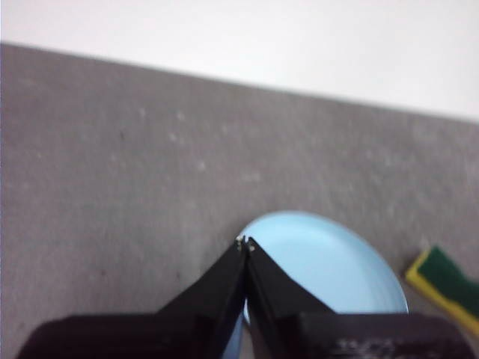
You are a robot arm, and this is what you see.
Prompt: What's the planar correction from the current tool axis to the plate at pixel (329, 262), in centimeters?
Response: 10.4 centimeters to the right; 17.0 centimeters down.

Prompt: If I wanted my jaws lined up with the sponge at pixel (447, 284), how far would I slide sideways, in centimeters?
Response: 26.6 centimeters to the right.

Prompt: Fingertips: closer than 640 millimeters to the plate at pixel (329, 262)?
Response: Yes.

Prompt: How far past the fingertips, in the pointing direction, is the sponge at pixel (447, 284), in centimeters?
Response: Approximately 25.8 centimeters.

